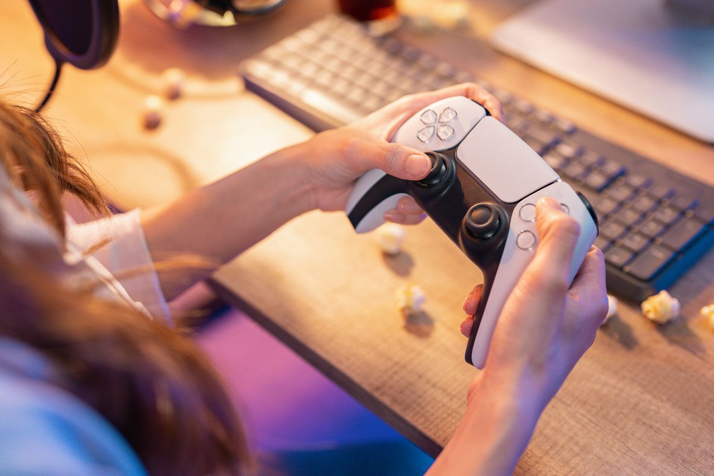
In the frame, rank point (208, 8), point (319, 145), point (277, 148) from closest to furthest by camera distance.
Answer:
point (319, 145)
point (277, 148)
point (208, 8)

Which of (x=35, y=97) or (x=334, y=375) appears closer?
(x=334, y=375)

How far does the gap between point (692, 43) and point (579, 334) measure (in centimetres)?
44

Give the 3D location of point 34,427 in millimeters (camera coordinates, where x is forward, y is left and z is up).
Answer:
(271, 135, -80)

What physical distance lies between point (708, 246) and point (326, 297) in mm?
322

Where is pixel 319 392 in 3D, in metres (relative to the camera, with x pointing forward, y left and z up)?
(0.75, 0.04, -0.18)

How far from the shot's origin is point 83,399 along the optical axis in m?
0.31

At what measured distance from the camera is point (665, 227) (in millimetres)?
522

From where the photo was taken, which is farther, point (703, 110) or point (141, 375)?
point (703, 110)

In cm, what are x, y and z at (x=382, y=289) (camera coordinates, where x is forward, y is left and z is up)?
(54, -2, -4)

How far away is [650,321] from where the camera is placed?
501 millimetres

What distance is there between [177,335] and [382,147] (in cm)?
23

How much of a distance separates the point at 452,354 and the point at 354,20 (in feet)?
1.56

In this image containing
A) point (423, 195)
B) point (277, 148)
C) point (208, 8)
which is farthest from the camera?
point (208, 8)

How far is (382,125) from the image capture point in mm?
535

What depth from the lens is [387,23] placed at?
79 cm

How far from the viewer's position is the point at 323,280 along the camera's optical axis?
1.81ft

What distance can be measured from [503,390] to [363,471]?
0.30 metres

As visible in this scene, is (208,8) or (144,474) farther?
(208,8)

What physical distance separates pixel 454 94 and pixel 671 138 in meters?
0.25

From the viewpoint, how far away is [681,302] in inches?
20.1

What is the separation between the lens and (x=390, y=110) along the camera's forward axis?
539mm

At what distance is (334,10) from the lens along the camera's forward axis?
84 centimetres
